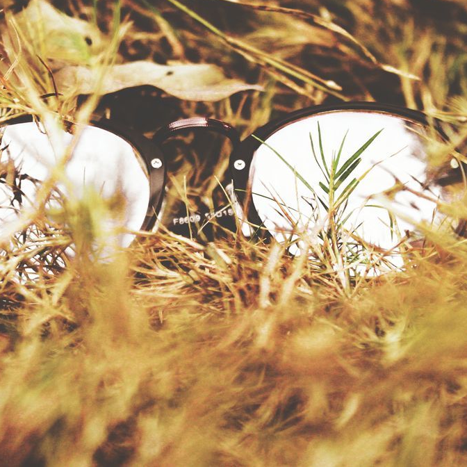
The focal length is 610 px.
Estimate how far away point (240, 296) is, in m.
0.136
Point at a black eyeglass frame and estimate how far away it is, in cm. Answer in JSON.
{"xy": [238, 155], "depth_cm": 16.0}
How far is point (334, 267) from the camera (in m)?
0.136
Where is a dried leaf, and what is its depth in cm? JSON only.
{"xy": [155, 77], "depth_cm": 16.5}
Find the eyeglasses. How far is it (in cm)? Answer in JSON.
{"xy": [264, 191], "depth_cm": 16.0}
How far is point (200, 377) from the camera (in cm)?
11.3
